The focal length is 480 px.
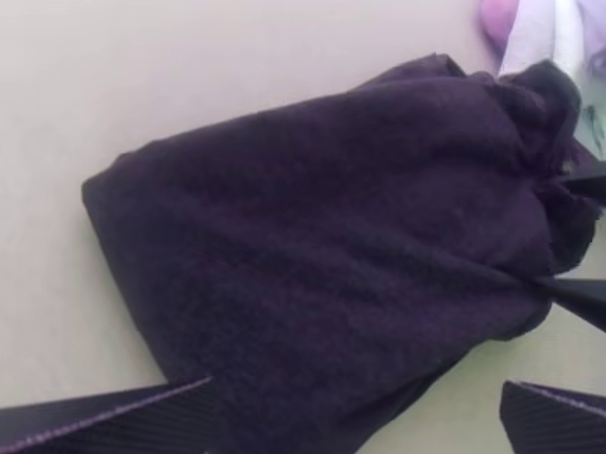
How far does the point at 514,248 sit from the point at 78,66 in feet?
0.801

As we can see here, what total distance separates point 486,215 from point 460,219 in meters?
0.021

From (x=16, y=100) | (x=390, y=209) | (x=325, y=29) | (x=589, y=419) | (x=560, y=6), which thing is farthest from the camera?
(x=560, y=6)

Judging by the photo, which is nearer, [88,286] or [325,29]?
[88,286]

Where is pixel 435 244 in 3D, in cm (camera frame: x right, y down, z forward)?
(6.7, 0.8, 23.7)

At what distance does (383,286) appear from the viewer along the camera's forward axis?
21.7cm

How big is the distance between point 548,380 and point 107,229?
1.202ft

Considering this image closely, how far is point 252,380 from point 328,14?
23.1 cm

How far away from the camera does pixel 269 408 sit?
181 mm

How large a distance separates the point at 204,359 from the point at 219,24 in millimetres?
172

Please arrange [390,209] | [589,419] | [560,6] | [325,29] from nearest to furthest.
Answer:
[589,419] → [390,209] → [325,29] → [560,6]

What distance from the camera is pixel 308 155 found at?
199 millimetres

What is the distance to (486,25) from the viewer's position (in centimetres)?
41.2

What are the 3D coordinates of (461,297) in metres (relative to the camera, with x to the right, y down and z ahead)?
(0.081, 0.036, 0.235)

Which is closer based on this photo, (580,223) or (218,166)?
(218,166)

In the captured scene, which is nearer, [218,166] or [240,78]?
[218,166]

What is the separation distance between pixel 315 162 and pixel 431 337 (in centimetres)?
9.9

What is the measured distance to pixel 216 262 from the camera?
0.576ft

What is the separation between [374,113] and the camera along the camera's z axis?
0.738 ft

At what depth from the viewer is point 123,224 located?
0.171m

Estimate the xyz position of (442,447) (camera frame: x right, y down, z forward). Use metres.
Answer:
(0.085, 0.136, 0.266)

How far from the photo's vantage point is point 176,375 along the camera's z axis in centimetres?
16.8

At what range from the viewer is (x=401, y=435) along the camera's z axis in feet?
0.818
